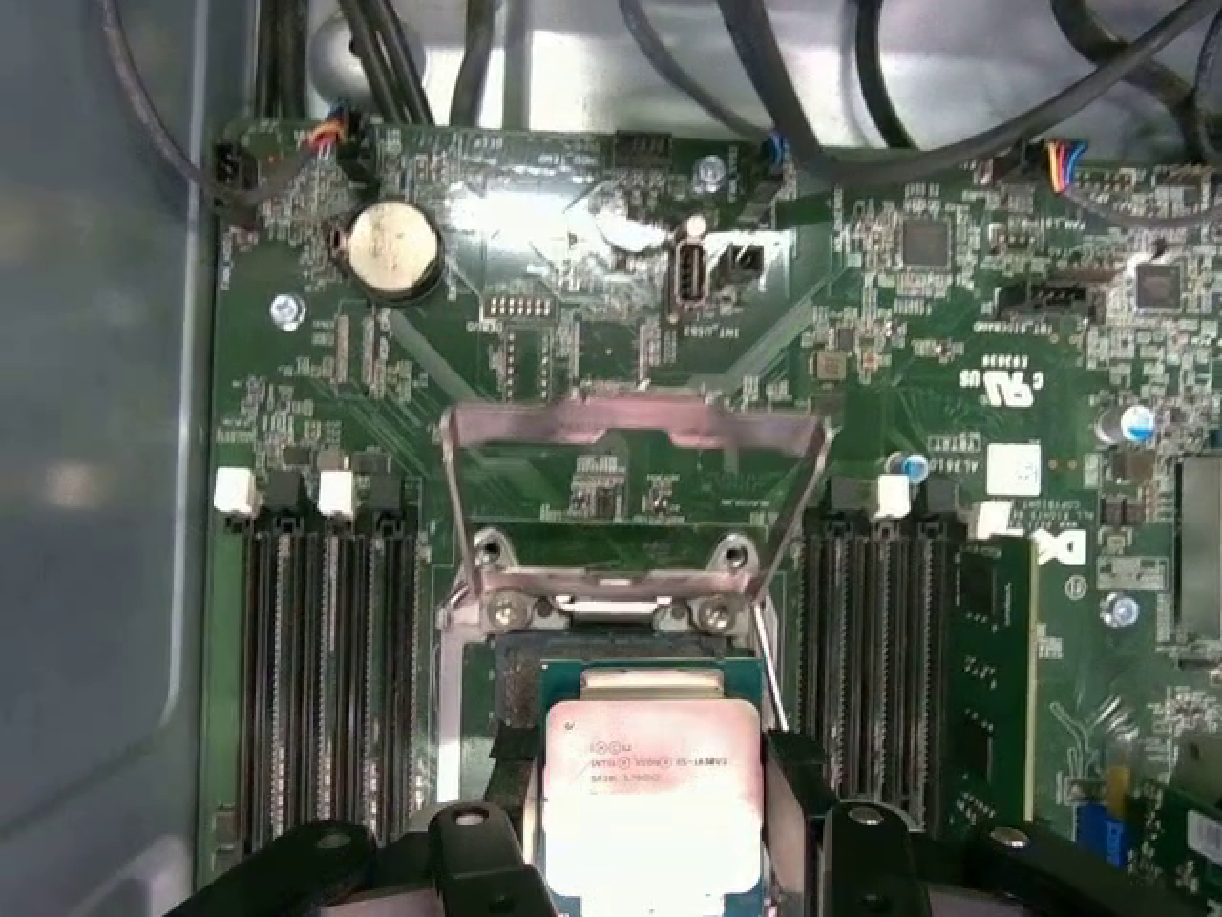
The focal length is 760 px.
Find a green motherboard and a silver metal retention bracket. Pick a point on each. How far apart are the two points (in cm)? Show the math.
Green motherboard: at (974, 329), depth ~ 17.9 cm
Silver metal retention bracket: at (579, 421), depth ~ 17.3 cm
Difference in the image plane ~ 9.6 cm
Depth difference = 17.9 - 17.3 = 0.6 cm
Distance = sqrt(difference in the image plane**2 + depth difference**2) = sqrt(9.6**2 + 0.6**2) = 9.6 cm
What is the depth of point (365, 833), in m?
0.101
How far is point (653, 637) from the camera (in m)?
0.165
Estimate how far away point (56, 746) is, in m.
0.124
